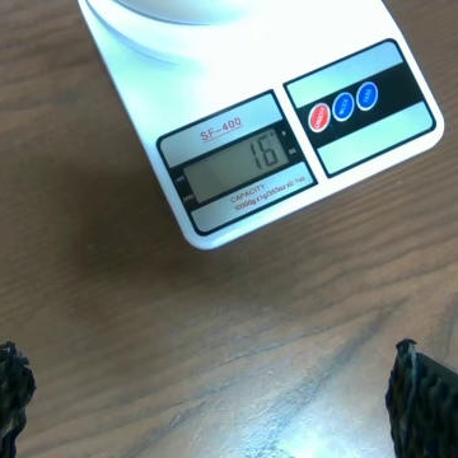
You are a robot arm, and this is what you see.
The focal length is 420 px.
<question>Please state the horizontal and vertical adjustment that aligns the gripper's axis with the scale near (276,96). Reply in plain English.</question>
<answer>Translate 3.3 centimeters right and 4.0 centimeters up.</answer>
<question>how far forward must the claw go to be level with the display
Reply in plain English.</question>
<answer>Looks like 13.5 centimeters.</answer>
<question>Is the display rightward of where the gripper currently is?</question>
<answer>yes</answer>
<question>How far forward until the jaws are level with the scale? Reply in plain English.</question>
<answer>The scale is 15.4 centimeters ahead.</answer>
